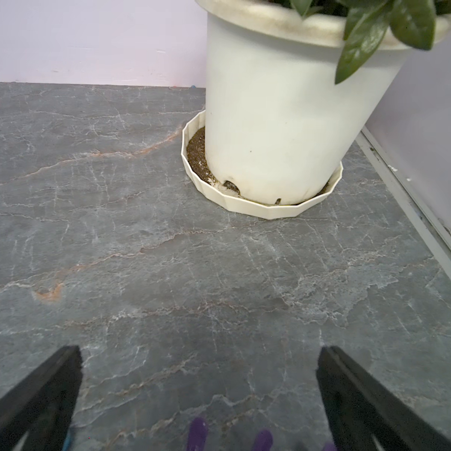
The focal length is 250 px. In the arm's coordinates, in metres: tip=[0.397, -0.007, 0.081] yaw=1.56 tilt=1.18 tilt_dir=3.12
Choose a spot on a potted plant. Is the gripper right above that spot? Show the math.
Potted plant: pixel (275, 109)
Going straight down, the gripper lands at: (194, 396)
Offset right in the picture ≈ 0.048 m
Offset up in the picture ≈ 0.134 m
Picture right, in the arm's axes = (cos(yaw), sin(yaw)) = (cos(1.56), sin(1.56)) = (0.011, 1.000)
Picture up, in the arm's axes = (-sin(yaw), cos(yaw)) = (-1.000, 0.011)
Move = offset right × picture right + offset up × picture up = 0.048 × (0.011, 1.000) + 0.134 × (-1.000, 0.011) = (-0.133, 0.049) m
New position = tip + move = (0.397, -0.007) + (-0.133, 0.049) = (0.264, 0.042) m
Distance to move = √((-0.133)² + 0.049²) = 0.142 m
Lined up (within 0.02 m)? 0.142 ≥ 0.02, so no
